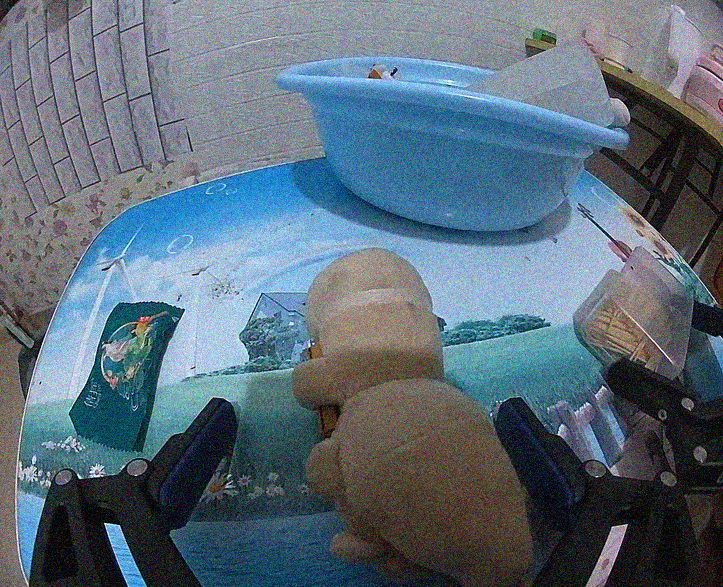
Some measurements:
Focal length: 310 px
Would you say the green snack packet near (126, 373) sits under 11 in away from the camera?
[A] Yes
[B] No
A
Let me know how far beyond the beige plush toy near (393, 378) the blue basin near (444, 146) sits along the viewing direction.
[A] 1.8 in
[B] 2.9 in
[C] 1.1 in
A
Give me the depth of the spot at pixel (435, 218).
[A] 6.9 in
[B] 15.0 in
A
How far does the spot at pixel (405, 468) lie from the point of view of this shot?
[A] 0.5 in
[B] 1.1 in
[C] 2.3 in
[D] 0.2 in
C
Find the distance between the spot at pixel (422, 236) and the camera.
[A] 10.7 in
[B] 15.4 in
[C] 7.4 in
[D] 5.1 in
C
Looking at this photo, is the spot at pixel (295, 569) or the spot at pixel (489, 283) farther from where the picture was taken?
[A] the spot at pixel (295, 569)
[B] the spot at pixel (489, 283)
B
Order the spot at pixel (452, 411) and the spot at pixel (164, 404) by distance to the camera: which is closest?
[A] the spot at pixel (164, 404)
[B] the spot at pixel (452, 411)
B
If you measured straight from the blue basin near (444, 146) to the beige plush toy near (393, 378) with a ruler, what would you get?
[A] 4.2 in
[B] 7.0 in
A
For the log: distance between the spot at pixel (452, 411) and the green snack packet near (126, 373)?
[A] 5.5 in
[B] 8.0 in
A
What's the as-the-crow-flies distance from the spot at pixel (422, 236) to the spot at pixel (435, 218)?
0.7 in.
